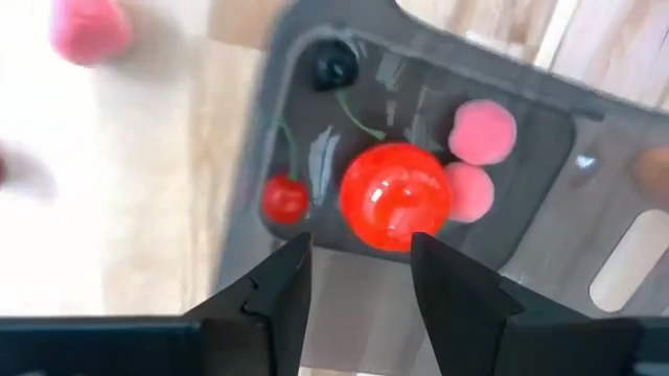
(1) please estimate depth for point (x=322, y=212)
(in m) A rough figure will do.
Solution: 0.20 m, roughly.
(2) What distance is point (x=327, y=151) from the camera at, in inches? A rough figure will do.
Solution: 7 in or so.
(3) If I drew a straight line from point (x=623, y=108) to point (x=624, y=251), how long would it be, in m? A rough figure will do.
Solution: 0.11 m
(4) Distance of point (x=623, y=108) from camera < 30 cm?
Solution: yep
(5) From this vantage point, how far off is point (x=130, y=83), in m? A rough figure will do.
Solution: Roughly 0.16 m.
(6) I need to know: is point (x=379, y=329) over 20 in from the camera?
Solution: nope
